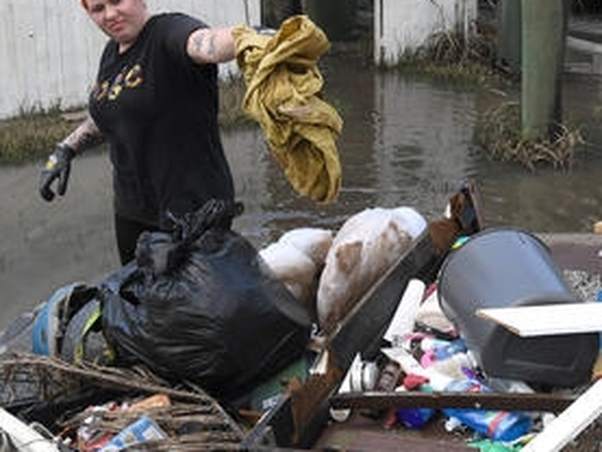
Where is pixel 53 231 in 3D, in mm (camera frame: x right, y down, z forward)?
(-1304, 37, 6624)

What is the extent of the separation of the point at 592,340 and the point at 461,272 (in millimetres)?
478

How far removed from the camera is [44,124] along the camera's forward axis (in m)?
8.47

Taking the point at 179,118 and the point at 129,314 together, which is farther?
the point at 179,118

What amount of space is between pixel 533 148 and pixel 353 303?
4390mm

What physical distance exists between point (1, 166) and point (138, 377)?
193 inches

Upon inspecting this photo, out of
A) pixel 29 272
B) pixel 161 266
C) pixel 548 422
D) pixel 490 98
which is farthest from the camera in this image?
pixel 490 98

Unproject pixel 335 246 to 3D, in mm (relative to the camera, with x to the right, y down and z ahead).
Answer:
(107, 63, 3561)

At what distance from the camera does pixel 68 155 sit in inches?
175

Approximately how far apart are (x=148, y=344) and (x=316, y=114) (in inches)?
28.5

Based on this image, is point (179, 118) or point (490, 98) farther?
point (490, 98)

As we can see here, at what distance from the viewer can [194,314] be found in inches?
120

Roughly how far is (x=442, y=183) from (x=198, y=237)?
4.24m

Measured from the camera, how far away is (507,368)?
2806 mm

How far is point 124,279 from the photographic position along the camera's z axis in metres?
3.24

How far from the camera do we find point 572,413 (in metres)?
2.49

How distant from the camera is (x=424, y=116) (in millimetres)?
8847

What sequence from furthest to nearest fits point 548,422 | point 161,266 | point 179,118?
1. point 179,118
2. point 161,266
3. point 548,422

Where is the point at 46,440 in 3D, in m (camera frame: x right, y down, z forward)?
(-0.58, 0.49, 2.81)

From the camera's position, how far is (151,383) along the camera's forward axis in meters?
3.04

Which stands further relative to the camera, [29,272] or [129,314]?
[29,272]

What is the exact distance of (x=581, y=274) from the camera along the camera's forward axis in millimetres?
3531

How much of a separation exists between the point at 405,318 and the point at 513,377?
1.68 ft
